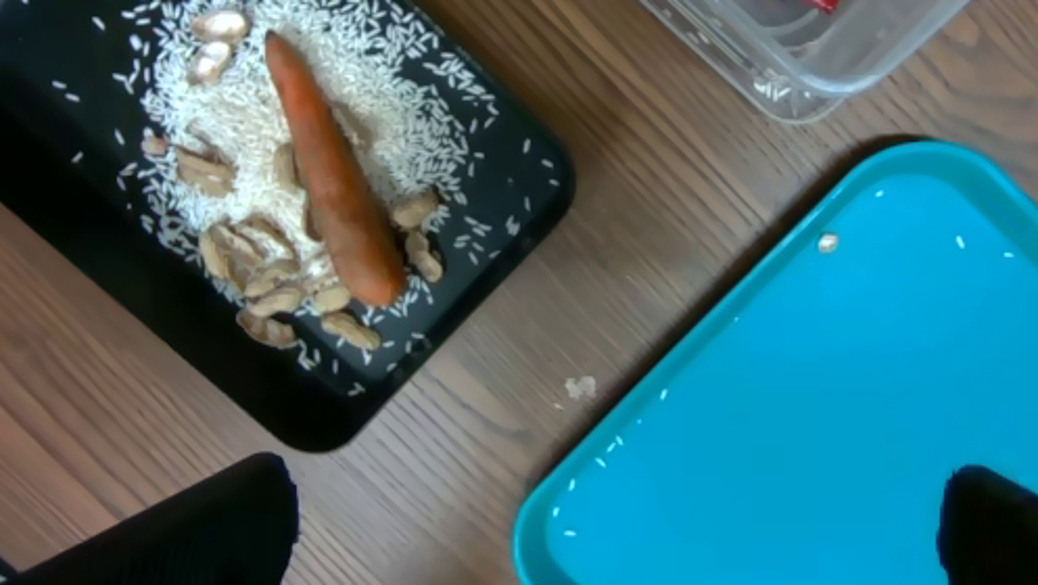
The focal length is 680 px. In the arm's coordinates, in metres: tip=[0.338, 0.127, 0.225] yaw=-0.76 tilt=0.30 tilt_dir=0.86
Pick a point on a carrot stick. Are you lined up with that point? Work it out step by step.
Carrot stick: at (347, 212)
Spot straight below the gripper: (627, 249)
Gap right in the image ≈ -0.124 m
Gap up in the image ≈ 0.019 m
Image right, in the arm's axes = (cos(yaw), sin(yaw)) = (cos(-0.76), sin(-0.76)) = (0.725, -0.689)
Image up, in the arm's axes = (-sin(yaw), cos(yaw)) = (0.689, 0.725)
Move = gap right × image right + gap up × image up = -0.124 × (0.725, -0.689) + 0.019 × (0.689, 0.725) = (-0.077, 0.099) m
Target = tip + move = (0.338, 0.127) + (-0.077, 0.099) = (0.261, 0.226) m
Length of the move = √((-0.077)² + 0.099²) = 0.125 m
Lined up (within 0.02 m)? 0.125 ≥ 0.02, so no
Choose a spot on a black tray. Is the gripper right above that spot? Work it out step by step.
Black tray: at (21, 132)
Spot straight below the gripper: (627, 249)
Gap right in the image ≈ -0.291 m
Gap up in the image ≈ 0.053 m
Image right, in the arm's axes = (cos(yaw), sin(yaw)) = (cos(-0.76), sin(-0.76)) = (0.725, -0.689)
Image up, in the arm's axes = (-sin(yaw), cos(yaw)) = (0.689, 0.725)
Move = gap right × image right + gap up × image up = -0.291 × (0.725, -0.689) + 0.053 × (0.689, 0.725) = (-0.174, 0.239) m
Target = tip + move = (0.338, 0.127) + (-0.174, 0.239) = (0.164, 0.366) m
Length of the move = √((-0.174)² + 0.239²) = 0.296 m
Lined up (within 0.02 m)? 0.296 ≥ 0.02, so no
